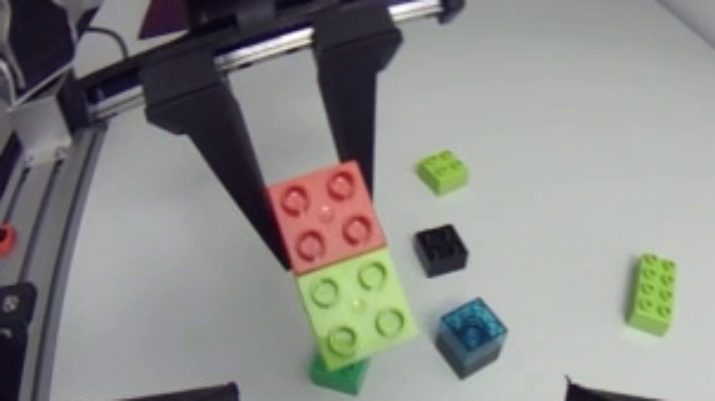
> Suppose the green brick @ [652, 300] is rotated so it points at the red plastic brick @ [322, 201]. Does it then point left or right in the camera's view?
left
> If the photo is revealed on screen with an upward wipe, which of the green brick @ [652, 300] or the red plastic brick @ [322, 201] shows up first?
the green brick
> Would the green brick @ [652, 300] need a longer hook than the red plastic brick @ [322, 201] to pull it in to the camera?
yes
> Which way, left or right, should you tell someone standing behind the camera and facing the same way to turn so the green brick @ [652, 300] is straight ahead?
right
> Would the camera flash's light be stronger by the time it reached the red plastic brick @ [322, 201] than at the green brick @ [652, 300]?
yes
